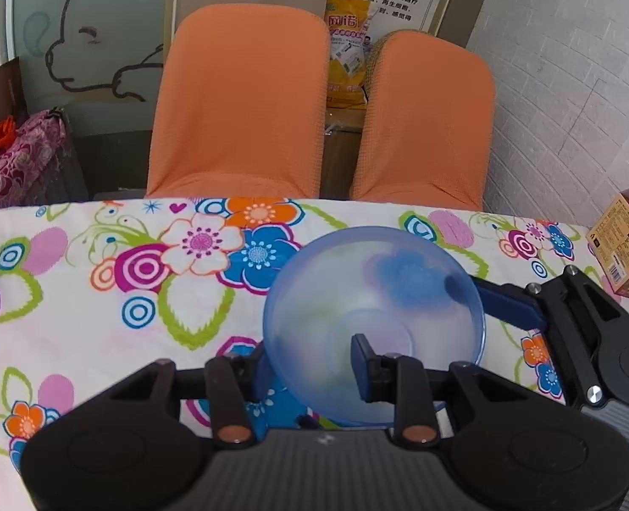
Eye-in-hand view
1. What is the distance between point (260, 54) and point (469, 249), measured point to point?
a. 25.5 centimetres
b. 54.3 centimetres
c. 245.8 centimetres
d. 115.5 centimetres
b
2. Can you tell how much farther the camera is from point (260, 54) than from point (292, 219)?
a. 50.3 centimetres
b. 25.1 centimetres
b
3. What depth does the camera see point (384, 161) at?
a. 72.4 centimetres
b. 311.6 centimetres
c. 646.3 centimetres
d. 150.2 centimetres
a
